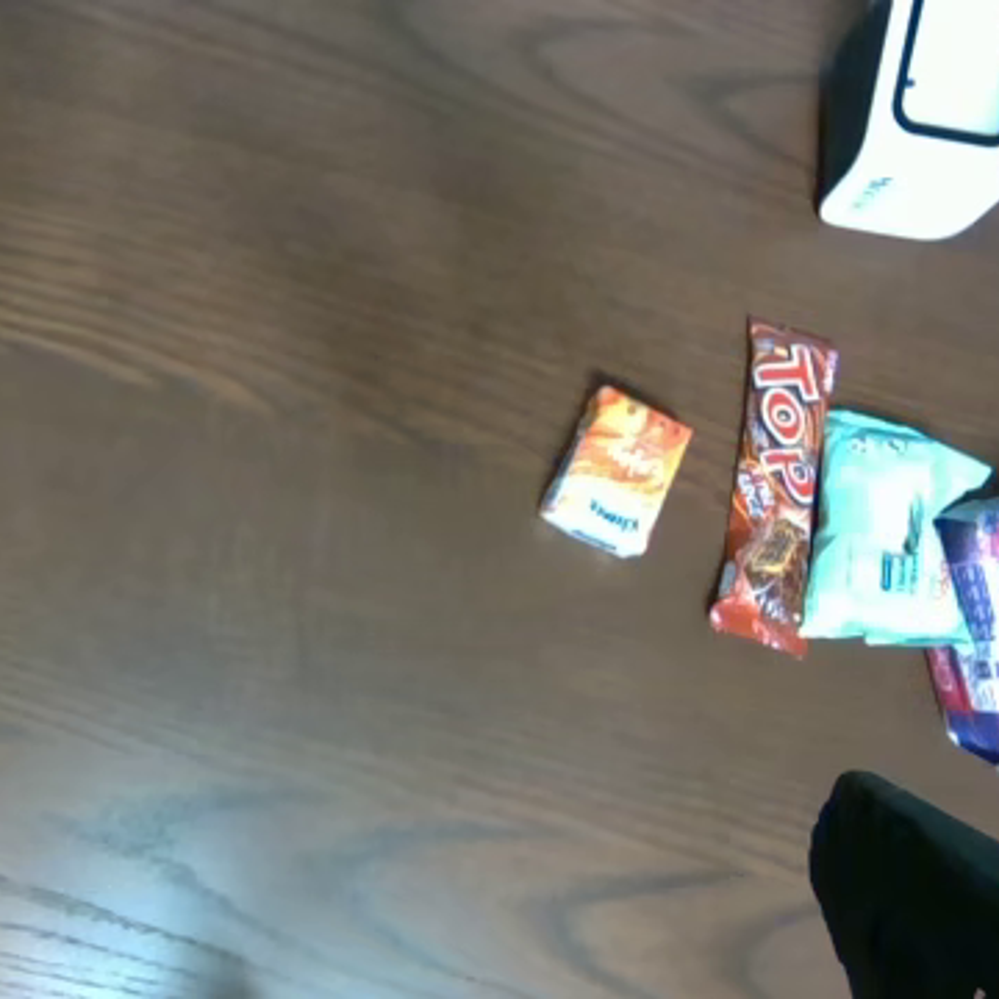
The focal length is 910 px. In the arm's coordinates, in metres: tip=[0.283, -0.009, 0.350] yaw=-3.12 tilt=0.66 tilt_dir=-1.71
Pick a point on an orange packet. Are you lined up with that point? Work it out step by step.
Orange packet: pixel (631, 442)
Going straight down, the gripper lands at: (288, 708)
Gap right in the image ≈ 0.170 m
Gap up in the image ≈ 0.134 m
Image right, in the arm's axes = (cos(yaw), sin(yaw)) = (cos(-3.12), sin(-3.12)) = (-1.000, -0.022)
Image up, in the arm's axes = (-sin(yaw), cos(yaw)) = (0.022, -1.000)
Move = gap right * image right + gap up * image up = 0.170 * (-1.000, -0.022) + 0.134 * (0.022, -1.000) = (-0.167, -0.138) m
Target = tip + move = (0.283, -0.009) + (-0.167, -0.138) = (0.116, -0.147) m
Distance to move = sqrt((-0.167)^2 + (-0.138)^2) = 0.217 m
Lined up (within 0.02 m)? 0.217 >= 0.02, so no
